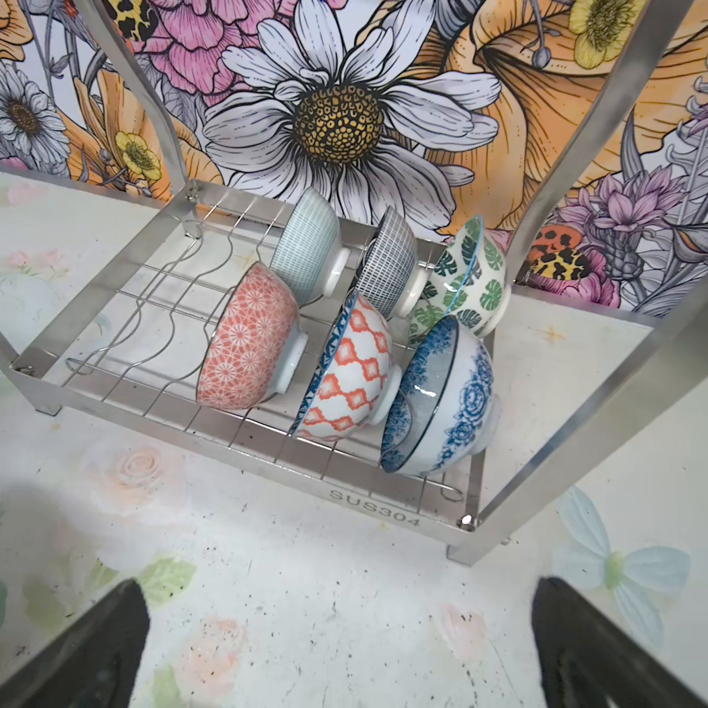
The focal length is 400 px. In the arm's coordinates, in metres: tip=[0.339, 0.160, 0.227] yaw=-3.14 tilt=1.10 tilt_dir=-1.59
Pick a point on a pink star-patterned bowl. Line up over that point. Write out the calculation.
Pink star-patterned bowl: at (246, 334)
Spot straight below the gripper: (318, 658)
Offset right in the picture ≈ -0.055 m
Offset up in the picture ≈ 0.164 m
Picture right, in the arm's axes = (cos(yaw), sin(yaw)) = (cos(-3.14), sin(-3.14)) = (-1.000, -0.002)
Picture up, in the arm's axes = (-sin(yaw), cos(yaw)) = (0.002, -1.000)
Move = offset right × picture right + offset up × picture up = -0.055 × (-1.000, -0.002) + 0.164 × (0.002, -1.000) = (0.055, -0.164) m
Goal = tip + move = (0.339, 0.160) + (0.055, -0.164) = (0.394, -0.004) m
Length of the move = √(0.055² + (-0.164)²) = 0.173 m
Lined up before the move (within 0.02 m)? 0.173 ≥ 0.02, so no
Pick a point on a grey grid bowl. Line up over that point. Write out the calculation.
Grey grid bowl: at (388, 257)
Spot straight below the gripper: (318, 658)
Offset right in the picture ≈ 0.049 m
Offset up in the picture ≈ 0.254 m
Picture right, in the arm's axes = (cos(yaw), sin(yaw)) = (cos(-3.14), sin(-3.14)) = (-1.000, -0.002)
Picture up, in the arm's axes = (-sin(yaw), cos(yaw)) = (0.002, -1.000)
Move = offset right × picture right + offset up × picture up = 0.049 × (-1.000, -0.002) + 0.254 × (0.002, -1.000) = (-0.048, -0.254) m
Goal = tip + move = (0.339, 0.160) + (-0.048, -0.254) = (0.291, -0.094) m
Length of the move = √((-0.048)² + (-0.254)²) = 0.258 m
Lined up before the move (within 0.02 m)? 0.258 ≥ 0.02, so no
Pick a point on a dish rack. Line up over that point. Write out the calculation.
Dish rack: at (373, 506)
Spot straight below the gripper: (318, 658)
Offset right in the picture ≈ 0.035 m
Offset up in the picture ≈ 0.079 m
Picture right, in the arm's axes = (cos(yaw), sin(yaw)) = (cos(-3.14), sin(-3.14)) = (-1.000, -0.002)
Picture up, in the arm's axes = (-sin(yaw), cos(yaw)) = (0.002, -1.000)
Move = offset right × picture right + offset up × picture up = 0.035 × (-1.000, -0.002) + 0.079 × (0.002, -1.000) = (-0.035, -0.079) m
Goal = tip + move = (0.339, 0.160) + (-0.035, -0.079) = (0.304, 0.081) m
Length of the move = √((-0.035)² + (-0.079)²) = 0.086 m
Lined up before the move (within 0.02 m)? 0.086 ≥ 0.02, so no
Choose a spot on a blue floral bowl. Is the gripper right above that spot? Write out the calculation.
Blue floral bowl: at (453, 399)
Spot straight below the gripper: (318, 658)
Offset right in the picture ≈ 0.076 m
Offset up in the picture ≈ 0.116 m
Picture right, in the arm's axes = (cos(yaw), sin(yaw)) = (cos(-3.14), sin(-3.14)) = (-1.000, -0.002)
Picture up, in the arm's axes = (-sin(yaw), cos(yaw)) = (0.002, -1.000)
Move = offset right × picture right + offset up × picture up = 0.076 × (-1.000, -0.002) + 0.116 × (0.002, -1.000) = (-0.076, -0.116) m
Goal = tip + move = (0.339, 0.160) + (-0.076, -0.116) = (0.263, 0.044) m
Length of the move = √((-0.076)² + (-0.116)²) = 0.139 m
Lined up (within 0.02 m)? 0.139 ≥ 0.02, so no
